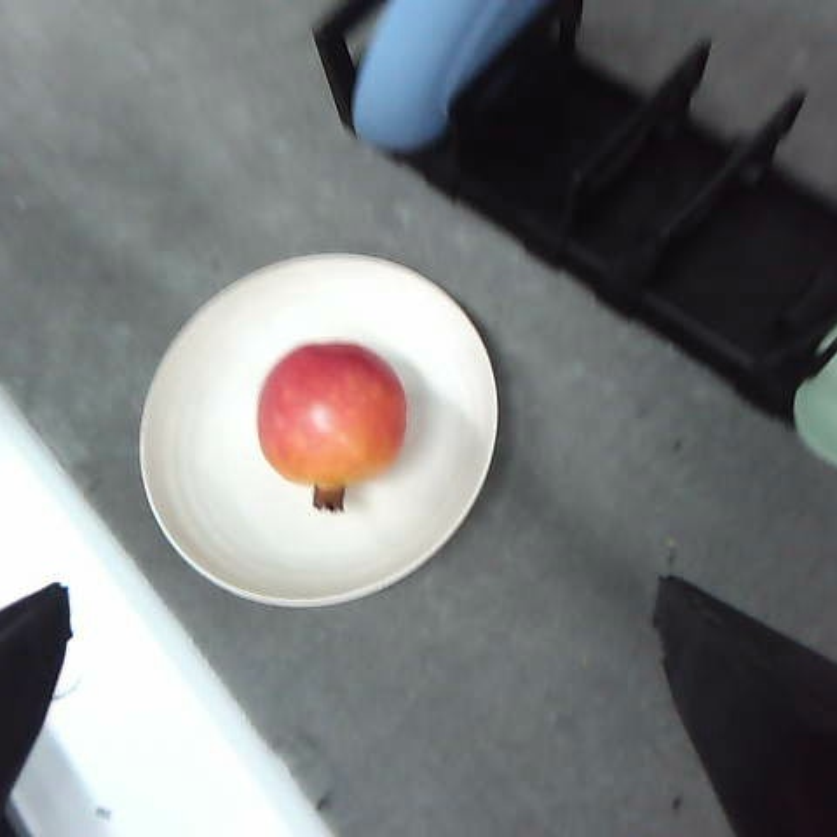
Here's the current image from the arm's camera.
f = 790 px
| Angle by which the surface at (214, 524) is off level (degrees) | 24 deg |
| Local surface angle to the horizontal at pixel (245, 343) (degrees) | 29 deg |
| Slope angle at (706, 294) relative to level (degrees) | 2 deg |
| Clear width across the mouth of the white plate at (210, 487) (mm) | 193 millimeters |
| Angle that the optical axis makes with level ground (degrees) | 68 deg |
